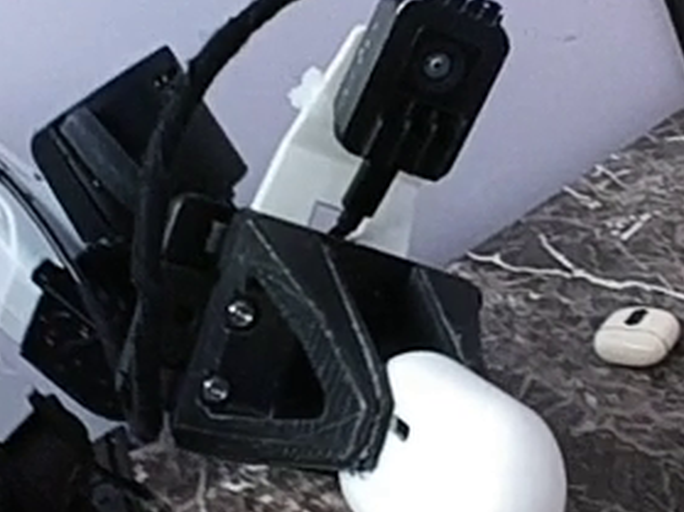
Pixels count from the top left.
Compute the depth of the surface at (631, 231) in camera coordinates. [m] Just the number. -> 0.664
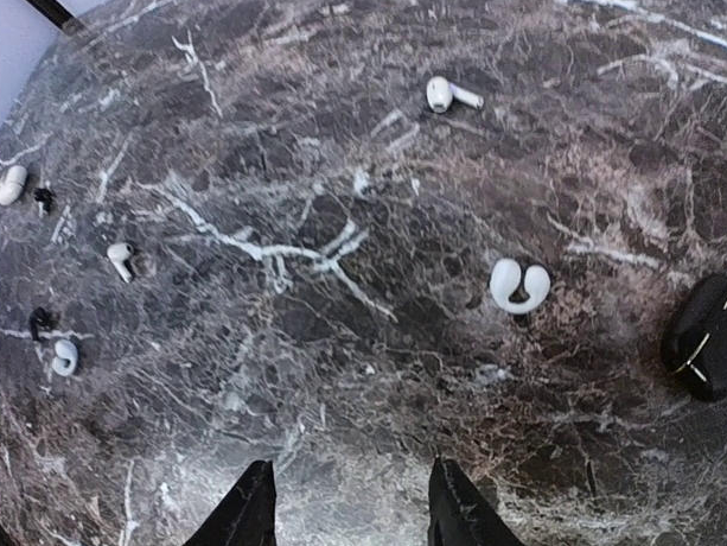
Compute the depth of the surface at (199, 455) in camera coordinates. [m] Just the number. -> 0.199
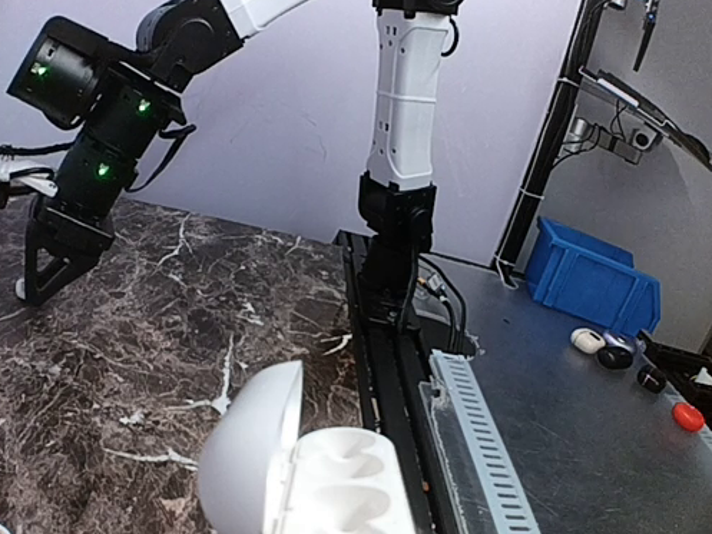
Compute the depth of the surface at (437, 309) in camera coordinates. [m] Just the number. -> 0.618
